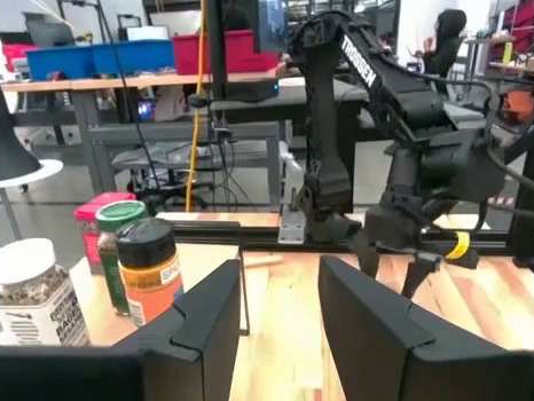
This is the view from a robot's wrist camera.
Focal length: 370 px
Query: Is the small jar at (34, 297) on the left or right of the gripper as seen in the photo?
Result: left
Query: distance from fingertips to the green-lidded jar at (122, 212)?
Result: 26.6 centimeters
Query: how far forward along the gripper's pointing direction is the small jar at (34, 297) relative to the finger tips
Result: 13.2 centimeters
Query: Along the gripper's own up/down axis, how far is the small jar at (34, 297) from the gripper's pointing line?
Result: down by 9.5 centimeters
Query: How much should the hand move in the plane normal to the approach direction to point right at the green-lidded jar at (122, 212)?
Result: left by 12.9 centimeters and down by 6.3 centimeters
